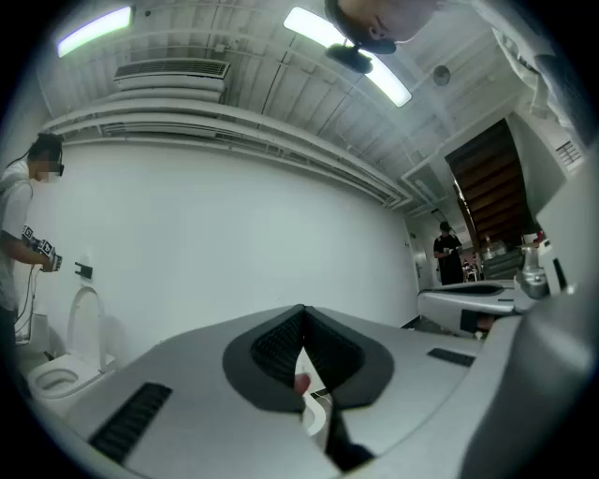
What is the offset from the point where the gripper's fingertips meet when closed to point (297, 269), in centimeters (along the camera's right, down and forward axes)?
(-5.0, 23.4, 118.8)

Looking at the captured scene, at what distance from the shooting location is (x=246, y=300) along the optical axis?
40.03 inches

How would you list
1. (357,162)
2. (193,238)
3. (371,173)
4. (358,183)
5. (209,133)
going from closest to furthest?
(193,238) → (209,133) → (357,162) → (371,173) → (358,183)

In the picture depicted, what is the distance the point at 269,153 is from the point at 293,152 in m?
0.31

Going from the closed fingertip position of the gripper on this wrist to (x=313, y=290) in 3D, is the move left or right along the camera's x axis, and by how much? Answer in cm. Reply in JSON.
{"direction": "right", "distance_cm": 10.1}

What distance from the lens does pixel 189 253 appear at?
929 millimetres

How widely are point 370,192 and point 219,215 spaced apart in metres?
2.19

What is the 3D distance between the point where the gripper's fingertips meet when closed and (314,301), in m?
1.28

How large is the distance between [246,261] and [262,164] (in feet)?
3.77

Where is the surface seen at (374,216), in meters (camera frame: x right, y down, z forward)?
(1.249, -0.388, 2.240)

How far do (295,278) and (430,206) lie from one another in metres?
3.63

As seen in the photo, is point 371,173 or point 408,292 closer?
point 371,173

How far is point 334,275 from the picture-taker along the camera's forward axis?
4.810 feet

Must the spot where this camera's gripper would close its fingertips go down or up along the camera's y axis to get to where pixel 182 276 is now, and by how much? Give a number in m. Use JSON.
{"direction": "down", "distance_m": 0.226}

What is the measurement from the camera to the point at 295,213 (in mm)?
1499

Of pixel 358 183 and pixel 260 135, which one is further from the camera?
pixel 358 183

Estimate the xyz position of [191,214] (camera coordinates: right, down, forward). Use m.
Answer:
(-0.937, -0.209, 1.016)

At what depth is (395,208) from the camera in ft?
8.45

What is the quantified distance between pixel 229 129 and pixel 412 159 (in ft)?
8.61

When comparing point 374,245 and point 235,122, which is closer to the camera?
point 235,122

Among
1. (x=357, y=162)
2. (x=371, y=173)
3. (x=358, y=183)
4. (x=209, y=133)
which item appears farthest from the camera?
(x=358, y=183)

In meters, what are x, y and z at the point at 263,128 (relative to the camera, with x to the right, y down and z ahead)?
(-0.435, -1.263, 1.340)

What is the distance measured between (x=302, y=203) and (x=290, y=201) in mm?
150

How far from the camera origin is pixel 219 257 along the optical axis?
1028 millimetres

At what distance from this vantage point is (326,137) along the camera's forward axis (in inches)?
63.24

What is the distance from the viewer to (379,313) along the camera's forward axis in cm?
159.6

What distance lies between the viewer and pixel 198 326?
0.79 metres
